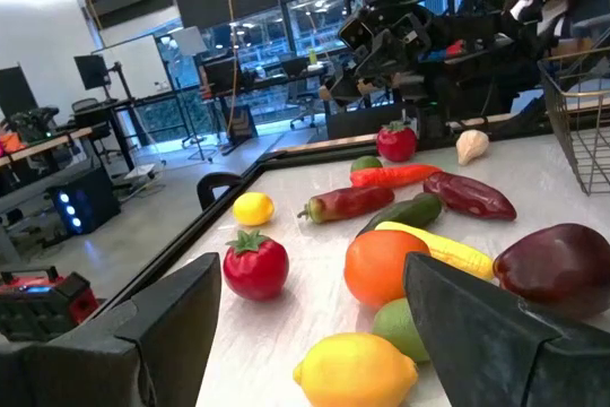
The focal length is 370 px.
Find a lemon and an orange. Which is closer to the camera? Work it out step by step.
Lemon: pixel (354, 373), depth ≈ 22.3 cm
Orange: pixel (378, 250), depth ≈ 29.8 cm
Comparison: 22.3 < 29.8
Closer to the camera: lemon
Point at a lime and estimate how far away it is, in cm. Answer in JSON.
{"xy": [368, 162], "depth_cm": 61.6}
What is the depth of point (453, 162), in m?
0.601
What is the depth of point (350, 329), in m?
0.317
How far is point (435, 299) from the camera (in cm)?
8.7
